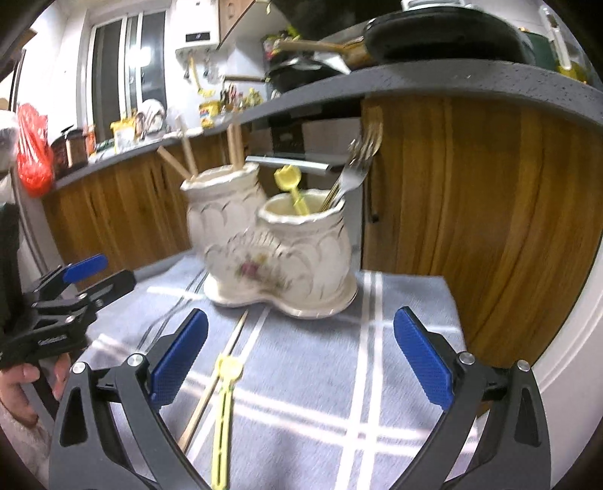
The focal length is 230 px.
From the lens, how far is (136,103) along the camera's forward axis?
125.6cm

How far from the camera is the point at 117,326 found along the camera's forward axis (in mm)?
232

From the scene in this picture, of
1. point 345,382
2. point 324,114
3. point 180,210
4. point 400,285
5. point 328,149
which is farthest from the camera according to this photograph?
point 180,210

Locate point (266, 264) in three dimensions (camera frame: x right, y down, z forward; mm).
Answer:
(-30, 16, 211)

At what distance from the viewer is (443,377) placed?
58 millimetres

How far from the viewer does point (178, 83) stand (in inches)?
50.52

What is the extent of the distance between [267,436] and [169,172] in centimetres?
131.1

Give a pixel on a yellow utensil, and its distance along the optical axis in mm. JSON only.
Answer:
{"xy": [224, 414], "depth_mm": 144}

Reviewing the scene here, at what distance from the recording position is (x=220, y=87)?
1387 millimetres

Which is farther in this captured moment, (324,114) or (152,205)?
(152,205)

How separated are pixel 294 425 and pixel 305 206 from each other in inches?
7.99

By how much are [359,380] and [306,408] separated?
0.05 m

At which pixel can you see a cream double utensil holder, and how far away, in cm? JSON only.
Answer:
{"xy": [275, 249], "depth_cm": 19.9}

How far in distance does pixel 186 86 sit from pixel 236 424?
1990 mm

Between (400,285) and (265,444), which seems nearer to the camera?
(265,444)

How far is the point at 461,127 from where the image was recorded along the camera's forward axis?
225mm

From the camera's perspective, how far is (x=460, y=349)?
172mm

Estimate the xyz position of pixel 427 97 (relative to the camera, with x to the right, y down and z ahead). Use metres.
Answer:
(0.188, -0.219, 0.247)

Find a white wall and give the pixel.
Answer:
[572, 339]

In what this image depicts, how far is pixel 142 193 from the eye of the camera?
3.427 ft
